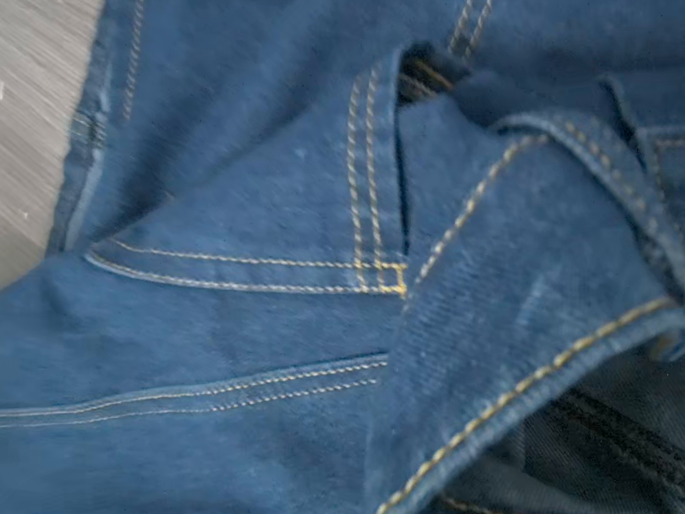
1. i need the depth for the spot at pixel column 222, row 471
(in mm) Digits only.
195
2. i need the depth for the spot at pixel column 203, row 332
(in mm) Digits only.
178
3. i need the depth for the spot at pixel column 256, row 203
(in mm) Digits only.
153
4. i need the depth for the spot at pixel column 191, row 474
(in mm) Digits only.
205
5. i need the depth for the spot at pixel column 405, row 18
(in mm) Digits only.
171
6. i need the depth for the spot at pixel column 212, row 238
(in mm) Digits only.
164
